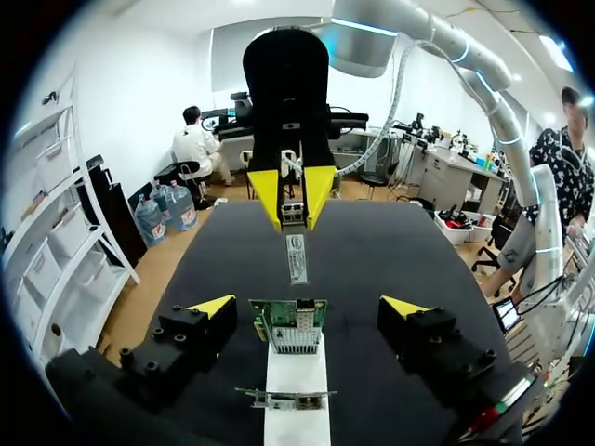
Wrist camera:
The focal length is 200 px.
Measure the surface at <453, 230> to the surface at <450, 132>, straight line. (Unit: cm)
202 cm.
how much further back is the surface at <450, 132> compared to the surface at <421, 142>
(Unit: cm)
55 cm.
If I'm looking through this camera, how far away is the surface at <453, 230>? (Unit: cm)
143 cm.
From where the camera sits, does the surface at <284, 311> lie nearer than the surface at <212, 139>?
Yes.
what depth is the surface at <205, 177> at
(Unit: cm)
192 cm.
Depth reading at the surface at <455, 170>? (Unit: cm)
141 cm.
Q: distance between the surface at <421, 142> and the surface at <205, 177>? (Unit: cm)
239 cm.
